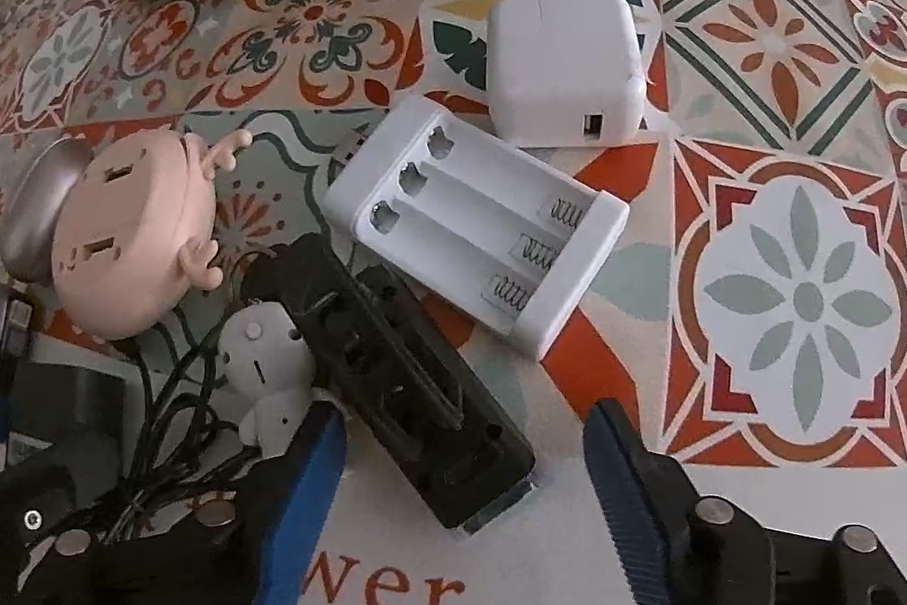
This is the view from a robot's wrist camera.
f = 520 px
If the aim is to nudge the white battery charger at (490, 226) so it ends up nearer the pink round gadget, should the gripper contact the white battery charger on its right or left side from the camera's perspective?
right

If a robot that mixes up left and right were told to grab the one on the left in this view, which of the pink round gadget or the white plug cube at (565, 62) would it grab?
the white plug cube

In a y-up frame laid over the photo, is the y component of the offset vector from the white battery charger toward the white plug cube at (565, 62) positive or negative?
positive

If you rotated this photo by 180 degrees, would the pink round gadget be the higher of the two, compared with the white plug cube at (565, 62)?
yes

